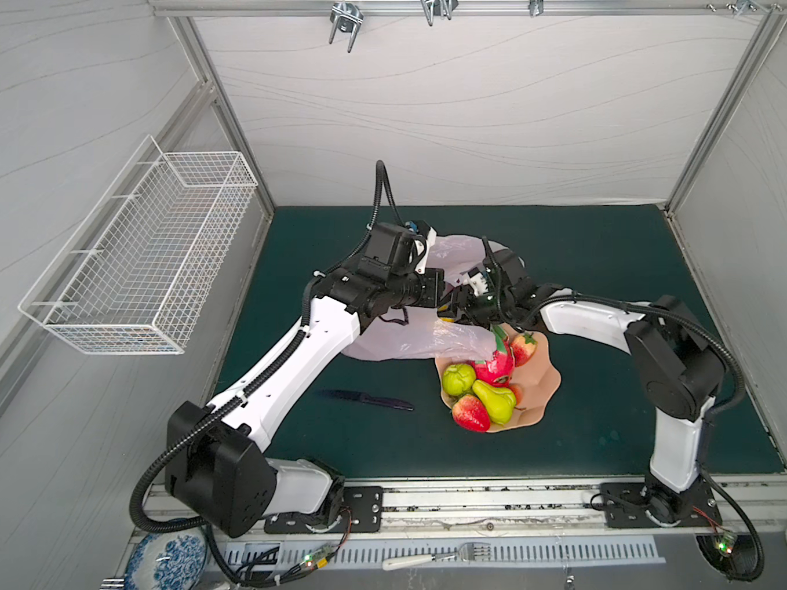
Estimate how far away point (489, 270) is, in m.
0.752
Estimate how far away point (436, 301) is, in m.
0.696
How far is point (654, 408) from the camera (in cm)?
54.7
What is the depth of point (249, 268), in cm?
116.4
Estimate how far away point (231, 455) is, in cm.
39.3
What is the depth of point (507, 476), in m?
0.796
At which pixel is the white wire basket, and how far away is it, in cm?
(139, 275), 69.9 cm
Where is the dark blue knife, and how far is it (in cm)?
(398, 404), 87.2 cm
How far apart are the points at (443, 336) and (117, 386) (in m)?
0.543
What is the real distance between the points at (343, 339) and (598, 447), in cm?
58.3
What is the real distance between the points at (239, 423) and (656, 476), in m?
0.607
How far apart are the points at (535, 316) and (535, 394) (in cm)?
24.9
